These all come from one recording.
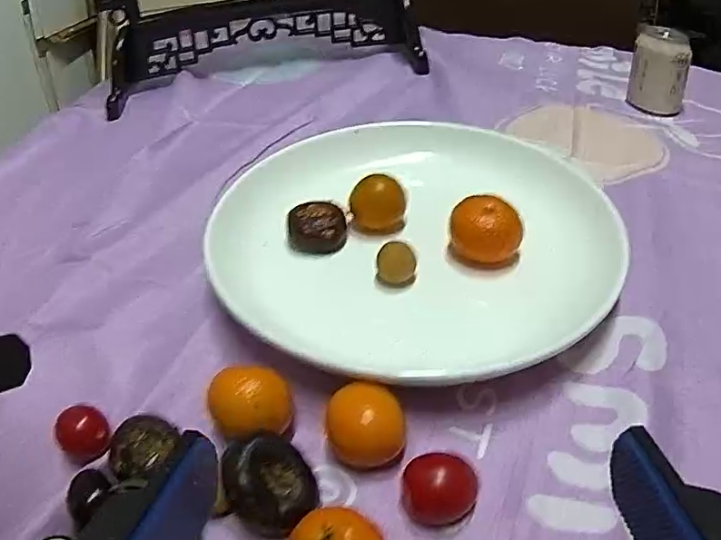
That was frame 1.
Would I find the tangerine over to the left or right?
right
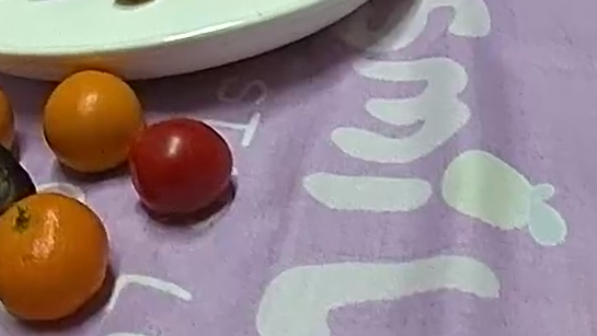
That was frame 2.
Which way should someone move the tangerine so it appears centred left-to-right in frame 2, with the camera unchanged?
right
